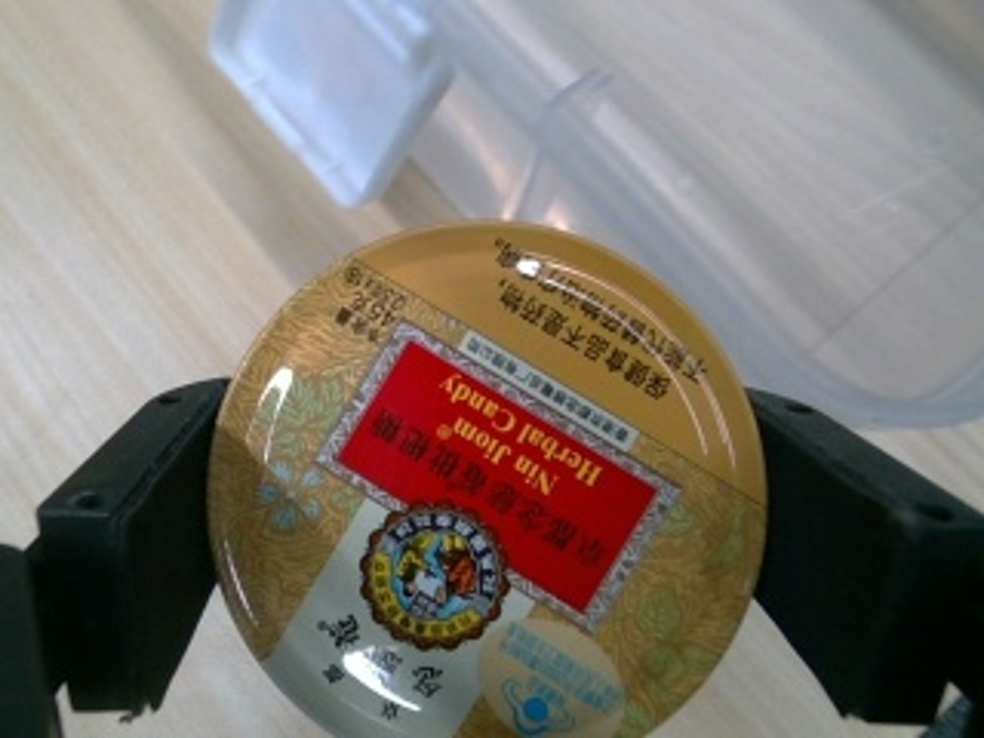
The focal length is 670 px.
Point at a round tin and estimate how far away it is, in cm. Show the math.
Pixel: (490, 499)
Endpoints: (210, 478), (764, 478)
Size in pixels = 764 - 210 = 554 px
Real size: about 6.7 cm
Depth = focal length * real size / size in pixels = 670 * 6.7 / 554 = 8.1 cm
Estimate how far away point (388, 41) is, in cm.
15.3
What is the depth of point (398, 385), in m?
0.080
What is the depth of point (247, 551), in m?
0.081
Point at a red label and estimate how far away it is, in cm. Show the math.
Pixel: (447, 444)
Endpoints: (372, 398), (620, 552)
Size in pixels = sqrt((620 - 372)^2 + (552 - 398)^2) = 292 px
Real size: about 3.4 cm
Depth = focal length * real size / size in pixels = 670 * 3.4 / 292 = 7.8 cm
